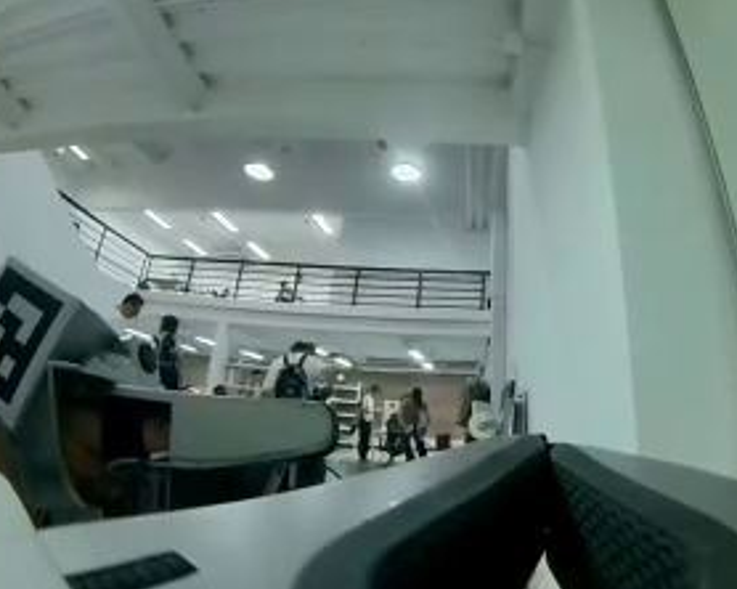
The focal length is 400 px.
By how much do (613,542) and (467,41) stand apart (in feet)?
6.644

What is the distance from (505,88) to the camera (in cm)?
187.0

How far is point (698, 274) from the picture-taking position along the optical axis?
47.0 centimetres

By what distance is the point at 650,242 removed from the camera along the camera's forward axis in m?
0.505

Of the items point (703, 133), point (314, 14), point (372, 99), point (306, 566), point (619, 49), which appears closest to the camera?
point (306, 566)

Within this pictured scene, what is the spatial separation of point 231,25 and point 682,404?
232.2 centimetres

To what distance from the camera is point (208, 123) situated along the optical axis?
2305mm

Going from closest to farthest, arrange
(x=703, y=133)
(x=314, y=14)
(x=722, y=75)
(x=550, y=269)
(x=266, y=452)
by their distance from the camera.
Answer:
(x=266, y=452)
(x=722, y=75)
(x=703, y=133)
(x=550, y=269)
(x=314, y=14)

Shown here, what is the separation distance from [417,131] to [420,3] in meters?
0.634

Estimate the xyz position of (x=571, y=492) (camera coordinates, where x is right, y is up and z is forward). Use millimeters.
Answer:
(47, -53, 89)

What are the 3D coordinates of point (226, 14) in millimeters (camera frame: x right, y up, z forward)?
(-785, 1275, 1773)

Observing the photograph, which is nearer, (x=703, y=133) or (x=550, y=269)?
(x=703, y=133)

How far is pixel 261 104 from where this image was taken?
2197mm

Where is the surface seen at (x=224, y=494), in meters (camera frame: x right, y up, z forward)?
(-0.076, -0.096, 0.202)

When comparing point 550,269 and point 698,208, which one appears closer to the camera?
point 698,208

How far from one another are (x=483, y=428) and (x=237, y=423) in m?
1.758

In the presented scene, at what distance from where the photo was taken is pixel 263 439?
18.6 centimetres

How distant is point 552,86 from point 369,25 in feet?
3.211

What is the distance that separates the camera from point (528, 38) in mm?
1344

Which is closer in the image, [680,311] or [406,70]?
[680,311]

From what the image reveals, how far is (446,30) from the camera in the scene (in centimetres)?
160.6

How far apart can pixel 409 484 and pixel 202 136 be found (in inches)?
108.08

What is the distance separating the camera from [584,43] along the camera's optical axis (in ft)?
2.246
